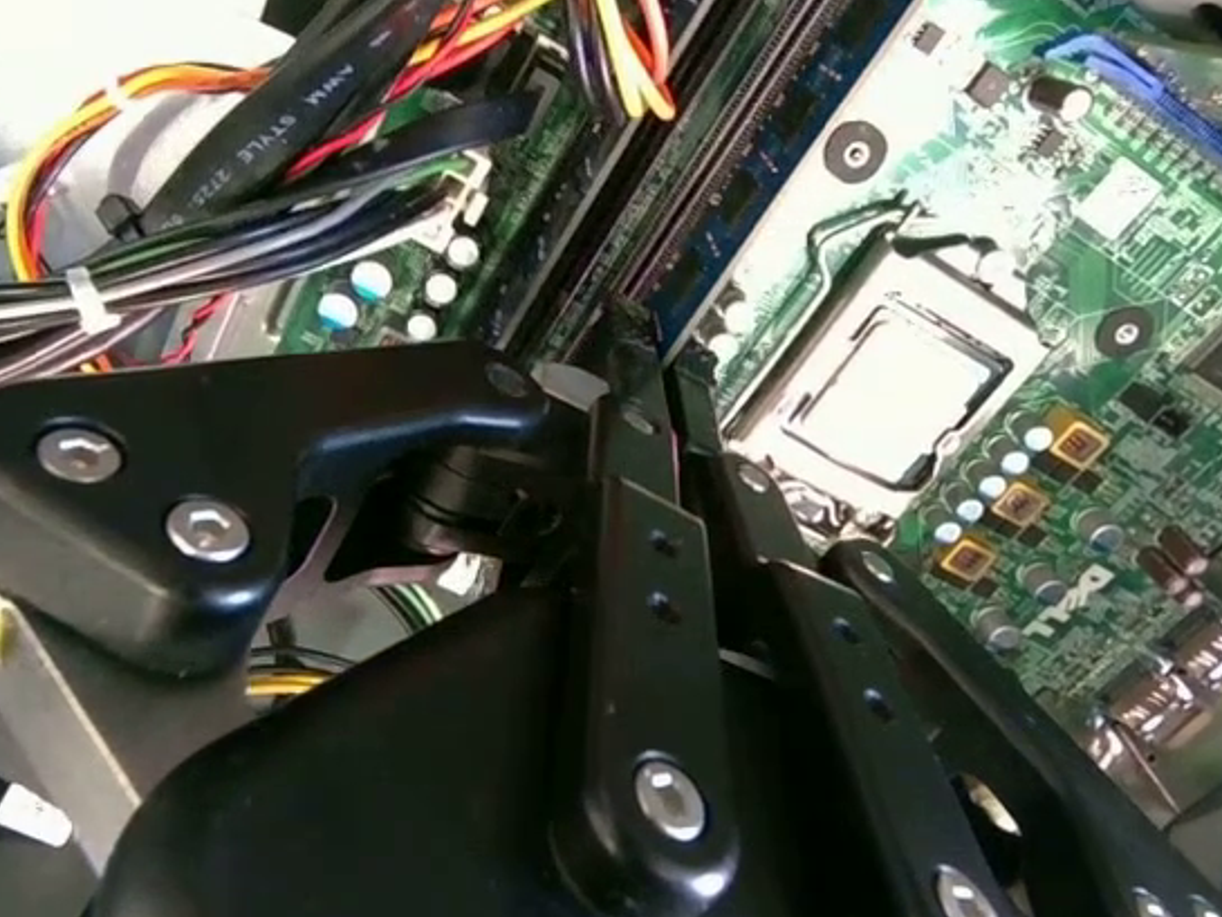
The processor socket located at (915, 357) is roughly 5.4 centimetres across.
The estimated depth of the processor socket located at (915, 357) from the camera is 18.5 centimetres.
